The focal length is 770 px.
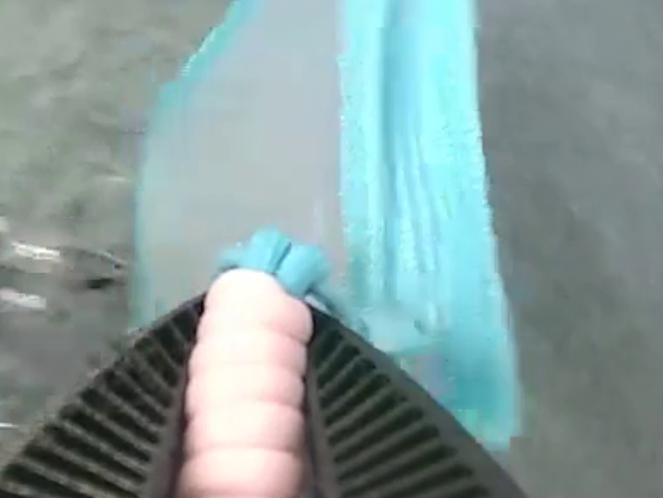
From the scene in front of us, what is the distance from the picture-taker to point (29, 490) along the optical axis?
0.09 meters

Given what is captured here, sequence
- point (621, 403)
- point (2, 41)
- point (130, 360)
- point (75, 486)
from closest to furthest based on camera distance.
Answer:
point (75, 486)
point (130, 360)
point (2, 41)
point (621, 403)

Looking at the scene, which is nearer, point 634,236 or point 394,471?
point 394,471

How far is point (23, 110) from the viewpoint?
1.058 feet

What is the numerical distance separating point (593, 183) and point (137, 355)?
319 mm

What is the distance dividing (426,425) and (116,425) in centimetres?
4.0

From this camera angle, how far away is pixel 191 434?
4.24 inches

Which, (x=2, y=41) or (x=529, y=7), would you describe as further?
(x=529, y=7)

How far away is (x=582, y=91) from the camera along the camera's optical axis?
0.39m

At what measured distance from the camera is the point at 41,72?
12.86 inches

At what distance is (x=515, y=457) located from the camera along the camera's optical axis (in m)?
0.35

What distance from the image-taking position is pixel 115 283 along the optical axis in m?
0.32

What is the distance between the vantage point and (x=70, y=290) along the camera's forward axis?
1.041 ft

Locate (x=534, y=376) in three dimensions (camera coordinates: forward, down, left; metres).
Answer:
(0.361, 0.058, -0.093)

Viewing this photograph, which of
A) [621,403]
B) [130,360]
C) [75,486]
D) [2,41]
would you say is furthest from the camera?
[621,403]

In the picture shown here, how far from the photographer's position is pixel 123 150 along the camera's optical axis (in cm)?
33.0

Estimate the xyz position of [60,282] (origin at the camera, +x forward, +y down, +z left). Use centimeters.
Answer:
(31.7, 1.4, 11.2)

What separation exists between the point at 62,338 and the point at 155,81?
0.387 feet

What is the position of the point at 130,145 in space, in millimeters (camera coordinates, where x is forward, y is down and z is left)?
(331, -45, 88)

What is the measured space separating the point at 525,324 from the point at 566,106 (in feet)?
0.37

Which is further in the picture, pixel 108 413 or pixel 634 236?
pixel 634 236

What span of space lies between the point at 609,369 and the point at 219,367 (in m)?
0.30

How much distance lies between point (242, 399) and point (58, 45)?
0.27 metres
